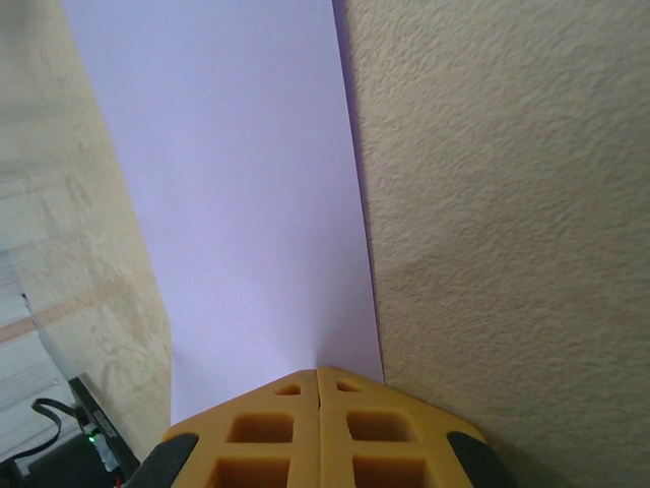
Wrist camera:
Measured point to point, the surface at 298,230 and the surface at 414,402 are 1.5 inches apart.
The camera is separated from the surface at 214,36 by 2.9 inches.
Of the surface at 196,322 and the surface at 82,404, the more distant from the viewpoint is the surface at 82,404.
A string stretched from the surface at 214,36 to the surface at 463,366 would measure 2.9 inches.
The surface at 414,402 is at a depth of 2.9 inches.
